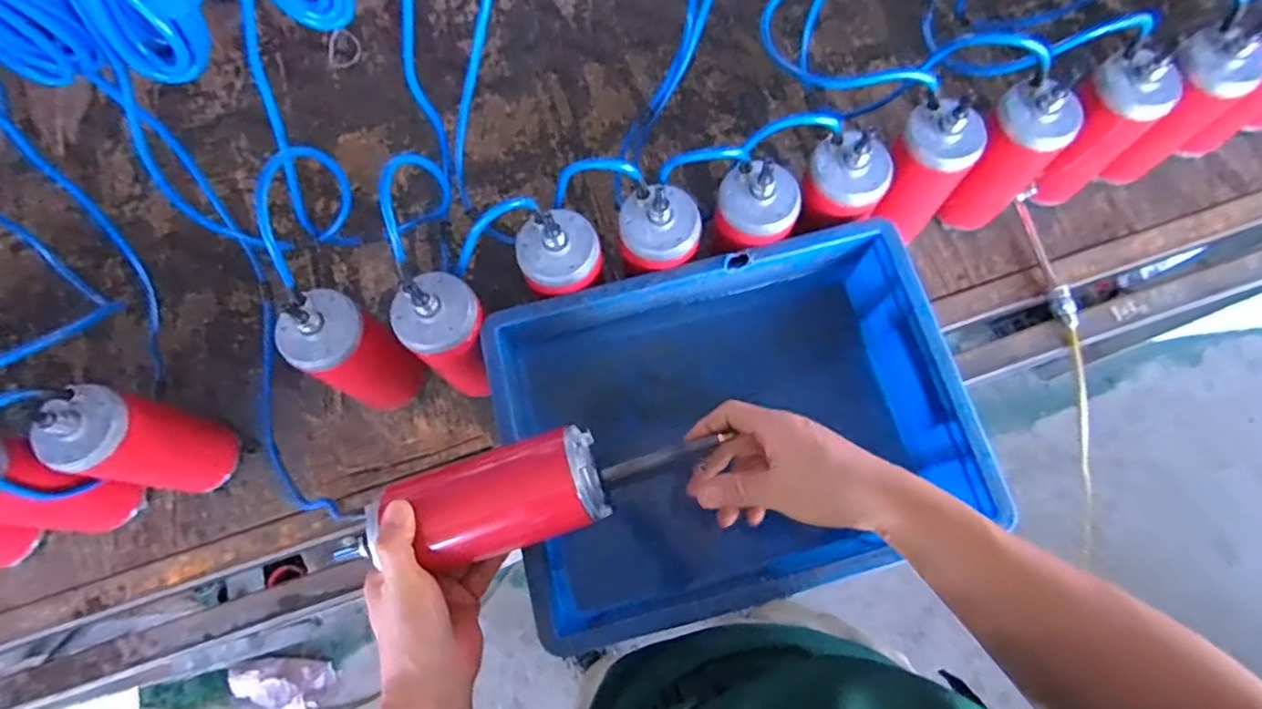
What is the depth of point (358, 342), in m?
0.580
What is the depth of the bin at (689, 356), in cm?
60.0
